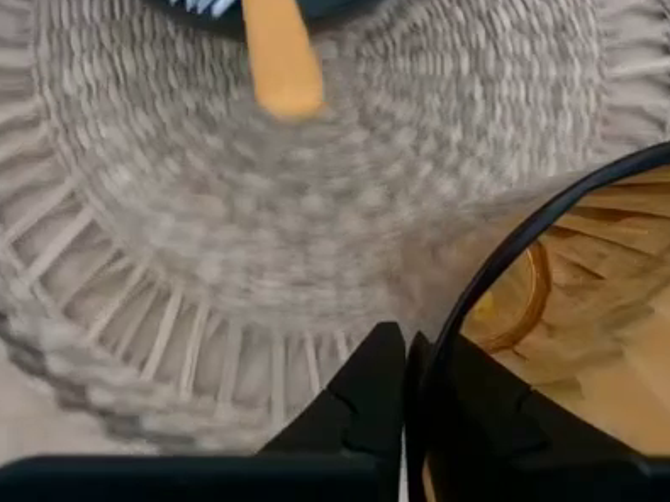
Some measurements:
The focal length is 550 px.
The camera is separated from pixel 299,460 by 3.5 centimetres.
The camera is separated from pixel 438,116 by 24.5 centimetres.
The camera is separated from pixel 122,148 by 23.3 centimetres.
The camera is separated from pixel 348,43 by 24.2 centimetres.
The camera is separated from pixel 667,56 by 25.6 centimetres.
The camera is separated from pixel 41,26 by 23.1 centimetres.
